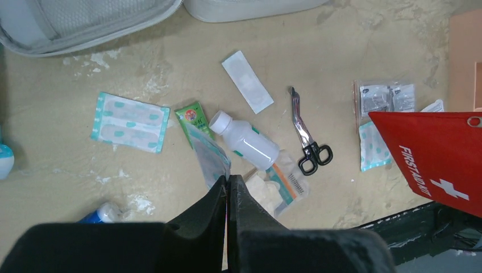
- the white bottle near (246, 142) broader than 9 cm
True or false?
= false
